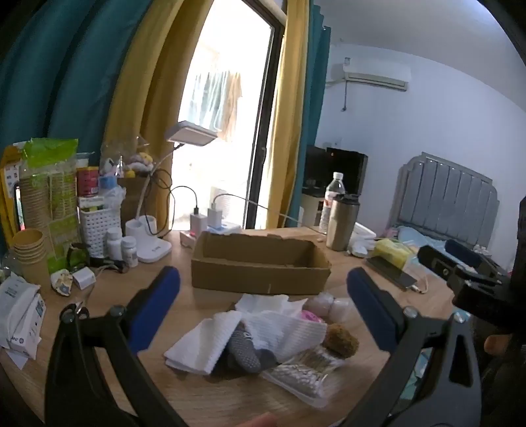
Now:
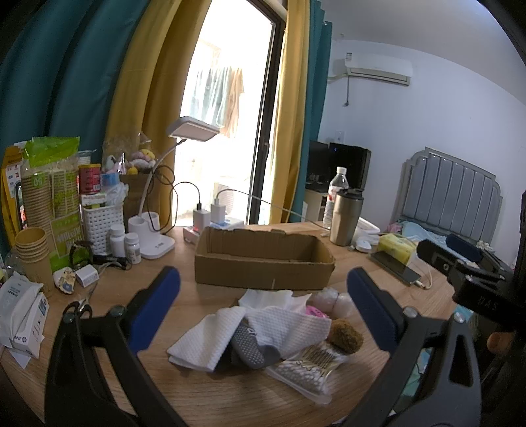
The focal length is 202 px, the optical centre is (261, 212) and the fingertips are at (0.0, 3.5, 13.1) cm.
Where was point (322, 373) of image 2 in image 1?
[318, 377]
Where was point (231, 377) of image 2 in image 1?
[228, 381]
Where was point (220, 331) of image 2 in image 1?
[216, 335]
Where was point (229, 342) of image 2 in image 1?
[226, 346]
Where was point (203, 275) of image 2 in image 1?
[199, 280]
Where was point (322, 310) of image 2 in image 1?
[318, 315]
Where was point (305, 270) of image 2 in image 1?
[301, 275]
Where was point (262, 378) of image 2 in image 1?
[258, 382]
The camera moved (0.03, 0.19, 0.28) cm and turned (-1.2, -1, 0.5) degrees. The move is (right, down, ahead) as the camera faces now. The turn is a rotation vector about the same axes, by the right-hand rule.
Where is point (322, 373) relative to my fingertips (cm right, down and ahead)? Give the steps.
Match in image 1: (318, 377)
Lens distortion: too large to triangulate
Depth ~ 17.2 cm
Right of the camera ~ 7.1 cm
Down from the camera ~ 18.8 cm
Offset = (right, down, depth) - fingertips = (7.1, 18.8, 17.2) - (0.0, 3.5, 13.1) = (7.1, 15.3, 4.1) cm
Between the fingers? no
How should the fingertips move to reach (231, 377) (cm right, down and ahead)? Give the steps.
Match in image 1: (228, 381)
Lens distortion: too large to triangulate
Depth ~ 18.2 cm
Right of the camera ~ -3.6 cm
Down from the camera ~ 20.1 cm
Offset = (right, down, depth) - fingertips = (-3.6, 20.1, 18.2) - (0.0, 3.5, 13.1) = (-3.6, 16.6, 5.1) cm
Between the fingers? no
